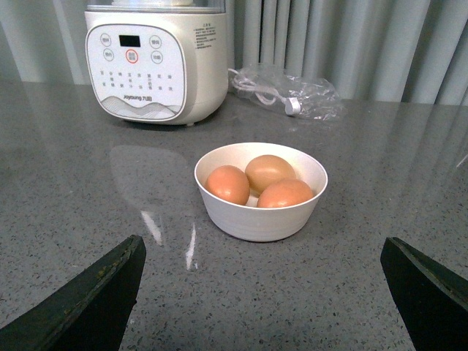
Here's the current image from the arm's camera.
Tell me whether the top egg at pixel 265,170 is left or right of the end effector.
Right
How far back from the lens is the white bowl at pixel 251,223? Use m.
0.227 metres
Would a 0.2 metres advance of the TCP along its approach vector fall short of the top egg at pixel 265,170?
No
So if I just push forward from here, do I pass within 0.05 metres of the white bowl?
No
